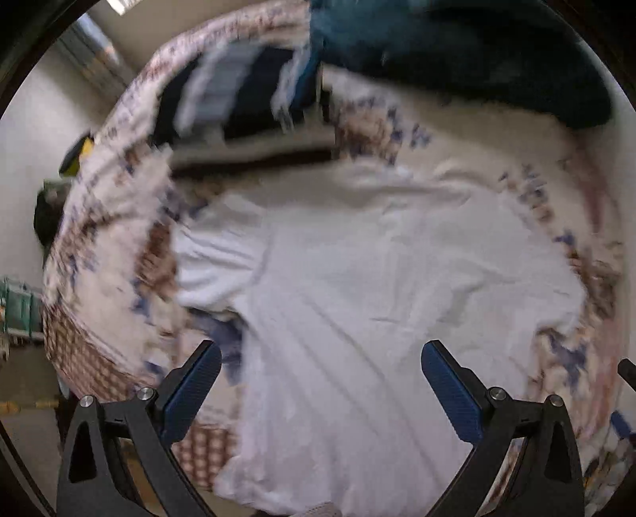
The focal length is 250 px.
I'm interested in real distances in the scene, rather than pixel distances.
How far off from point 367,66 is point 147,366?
696 millimetres

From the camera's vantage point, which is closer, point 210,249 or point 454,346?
point 454,346

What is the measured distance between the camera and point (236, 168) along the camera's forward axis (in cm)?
38.7

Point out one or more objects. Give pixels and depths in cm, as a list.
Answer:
- white T-shirt [358,302]: 30.5 cm
- floral bedspread [119,223]: 43.5 cm

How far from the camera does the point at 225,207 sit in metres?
0.379

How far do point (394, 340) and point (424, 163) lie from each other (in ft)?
0.902

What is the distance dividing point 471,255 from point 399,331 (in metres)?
0.148

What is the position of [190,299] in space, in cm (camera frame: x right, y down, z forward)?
(-20.3, 4.6, 34.3)

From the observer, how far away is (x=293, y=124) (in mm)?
313

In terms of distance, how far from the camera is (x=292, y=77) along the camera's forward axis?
0.916 ft

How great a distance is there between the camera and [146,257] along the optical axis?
0.392 meters

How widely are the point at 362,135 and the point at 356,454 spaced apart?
49.4 cm

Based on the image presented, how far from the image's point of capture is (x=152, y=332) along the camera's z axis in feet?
1.156

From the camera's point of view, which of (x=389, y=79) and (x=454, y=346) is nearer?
(x=454, y=346)

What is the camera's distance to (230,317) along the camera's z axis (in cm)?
33.7

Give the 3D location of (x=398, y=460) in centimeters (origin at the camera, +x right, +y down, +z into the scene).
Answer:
(10.8, 25.7, 23.9)

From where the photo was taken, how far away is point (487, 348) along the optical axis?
256 millimetres
